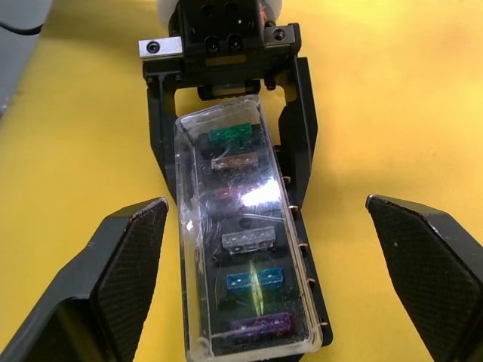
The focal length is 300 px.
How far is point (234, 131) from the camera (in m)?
0.131
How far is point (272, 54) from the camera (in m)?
0.139
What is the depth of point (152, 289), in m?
0.089
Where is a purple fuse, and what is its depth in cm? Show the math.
Pixel: (275, 323)
Edges: (233, 331), (290, 321)
Size in pixels = √((290 - 233)² + (331 - 321)²) = 58 px
True size ≈ 1.8 cm
Distance = focal length × true size / size in pixels = 300 × 1.8 / 58 = 9.3 cm
